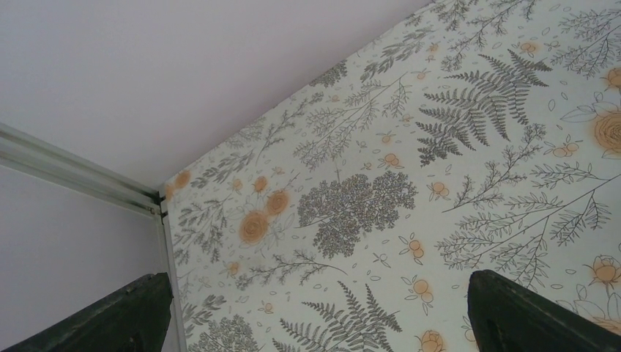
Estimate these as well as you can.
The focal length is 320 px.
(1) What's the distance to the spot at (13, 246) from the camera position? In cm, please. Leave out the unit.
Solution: 31.0
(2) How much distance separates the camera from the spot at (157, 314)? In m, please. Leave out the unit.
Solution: 0.088
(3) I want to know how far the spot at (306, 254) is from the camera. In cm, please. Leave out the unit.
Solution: 33.6
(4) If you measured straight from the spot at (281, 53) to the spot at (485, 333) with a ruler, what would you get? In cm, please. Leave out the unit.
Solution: 38.7
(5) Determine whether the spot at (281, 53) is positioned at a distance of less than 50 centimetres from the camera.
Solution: yes
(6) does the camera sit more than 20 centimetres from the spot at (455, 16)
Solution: yes
